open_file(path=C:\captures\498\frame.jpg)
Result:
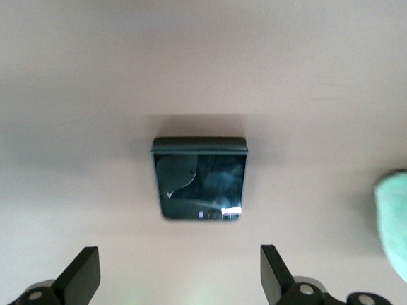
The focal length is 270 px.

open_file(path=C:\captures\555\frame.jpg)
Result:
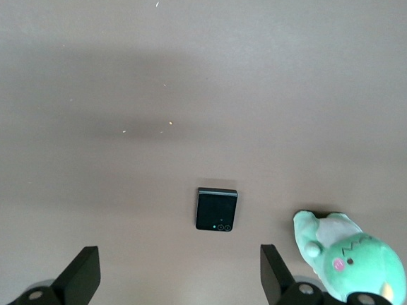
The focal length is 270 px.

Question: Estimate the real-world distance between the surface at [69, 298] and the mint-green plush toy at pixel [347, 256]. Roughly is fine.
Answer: roughly 382 mm

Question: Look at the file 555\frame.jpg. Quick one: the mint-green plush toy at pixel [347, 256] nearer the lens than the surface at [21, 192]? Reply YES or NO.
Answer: YES

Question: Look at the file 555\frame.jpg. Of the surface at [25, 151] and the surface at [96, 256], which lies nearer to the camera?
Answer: the surface at [96, 256]

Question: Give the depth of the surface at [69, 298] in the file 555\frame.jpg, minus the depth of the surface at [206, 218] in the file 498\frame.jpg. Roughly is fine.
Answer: -129 mm

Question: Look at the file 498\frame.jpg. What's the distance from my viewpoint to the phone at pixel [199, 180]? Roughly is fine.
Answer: roughly 218 mm

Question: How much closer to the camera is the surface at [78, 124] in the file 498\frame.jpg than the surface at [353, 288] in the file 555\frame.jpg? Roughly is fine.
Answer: 168 mm

